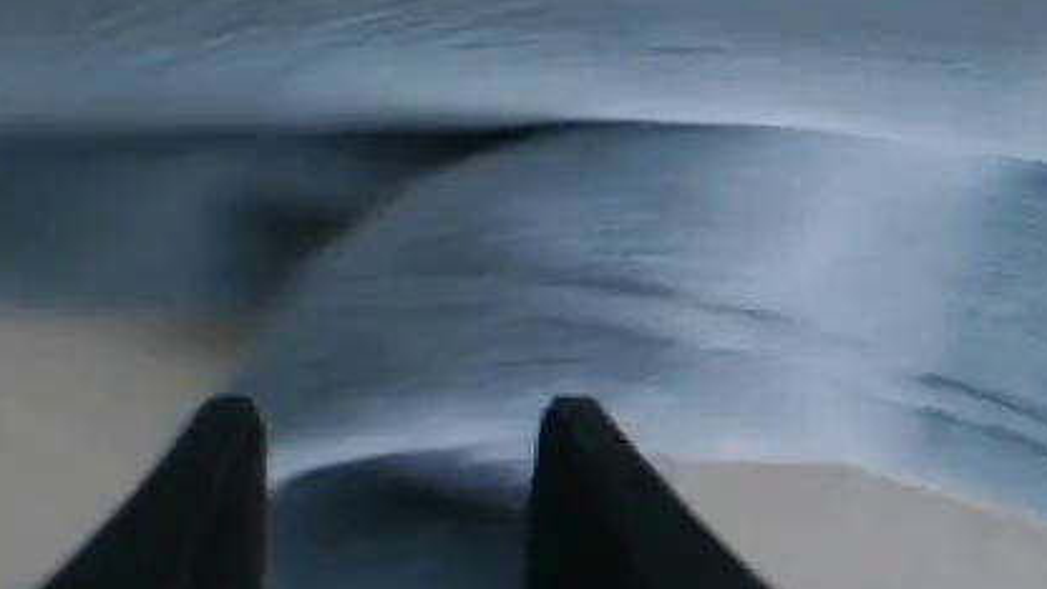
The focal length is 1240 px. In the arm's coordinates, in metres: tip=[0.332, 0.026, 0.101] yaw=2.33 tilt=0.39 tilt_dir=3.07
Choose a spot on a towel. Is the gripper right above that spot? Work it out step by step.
Towel: at (252, 46)
Spot straight below the gripper: (229, 287)
Error right in the picture ≈ 0.000 m
Error up in the picture ≈ 0.042 m
Picture right, in the arm's axes = (cos(yaw), sin(yaw)) = (cos(2.33), sin(2.33)) = (-0.688, 0.725)
Picture up, in the arm's axes = (-sin(yaw), cos(yaw)) = (-0.725, -0.688)
Move = error right × picture right + error up × picture up = 0.000 × (-0.688, 0.725) + 0.042 × (-0.725, -0.688) = (-0.030, -0.029) m
Goal = tip + move = (0.332, 0.026) + (-0.030, -0.029) = (0.302, -0.003) m
Length of the move = √((-0.030)² + (-0.029)²) = 0.042 m
Lined up (within 0.02 m)? 0.042 ≥ 0.02, so no
